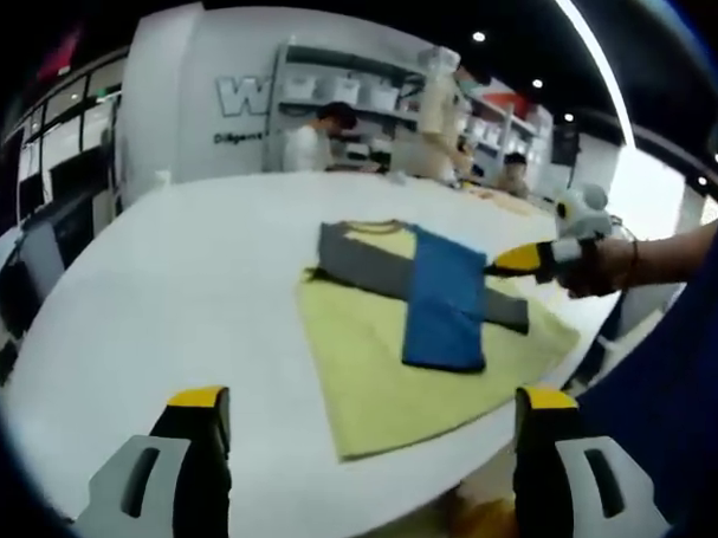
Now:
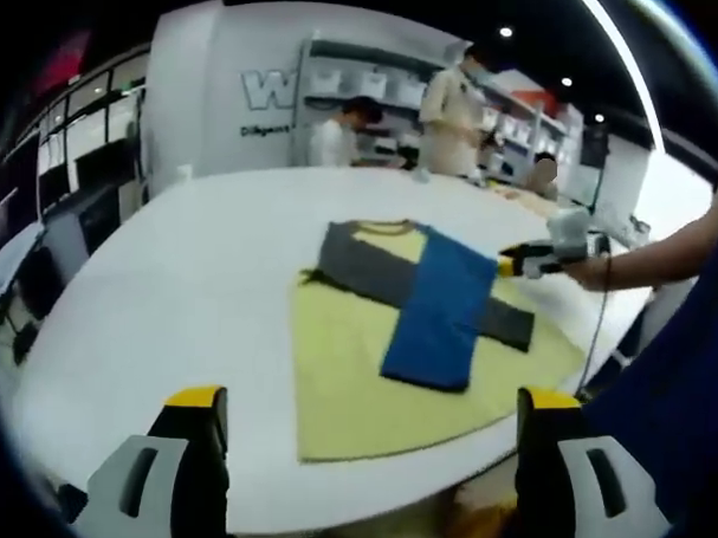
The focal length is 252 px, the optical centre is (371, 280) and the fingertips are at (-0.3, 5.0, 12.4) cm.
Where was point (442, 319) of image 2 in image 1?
[449, 309]
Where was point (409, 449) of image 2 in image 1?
[439, 433]
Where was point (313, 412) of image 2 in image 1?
[343, 404]
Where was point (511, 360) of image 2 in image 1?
[515, 342]
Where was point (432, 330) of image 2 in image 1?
[442, 319]
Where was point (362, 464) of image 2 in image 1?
[393, 453]
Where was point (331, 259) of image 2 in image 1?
[331, 258]
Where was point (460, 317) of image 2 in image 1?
[464, 306]
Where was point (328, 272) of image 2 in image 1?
[330, 270]
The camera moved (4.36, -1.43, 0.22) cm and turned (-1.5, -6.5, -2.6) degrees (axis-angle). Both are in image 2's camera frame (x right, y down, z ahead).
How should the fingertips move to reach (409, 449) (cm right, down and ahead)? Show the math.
Same point in image 1: (439, 433)
Lens distortion: too large to triangulate
Estimated depth ≈ 16.8 cm
Right of the camera ≈ 3.1 cm
Down from the camera ≈ 13.7 cm
Offset = (right, down, depth) − fingertips = (3.1, 13.7, 16.8) − (-0.3, 5.0, 12.4) = (3.4, 8.7, 4.4) cm
If I closed now, would that point be between the fingertips? no
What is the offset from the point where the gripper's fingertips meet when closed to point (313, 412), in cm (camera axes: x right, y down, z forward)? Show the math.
Same point in image 1: (343, 404)
Lens distortion: too large to triangulate
Estimated depth ≈ 18.8 cm
Right of the camera ≈ -5.0 cm
Down from the camera ≈ 11.1 cm
Offset = (right, down, depth) − fingertips = (-5.0, 11.1, 18.8) − (-0.3, 5.0, 12.4) = (-4.7, 6.1, 6.4) cm
If I closed now, would that point be between the fingertips? no
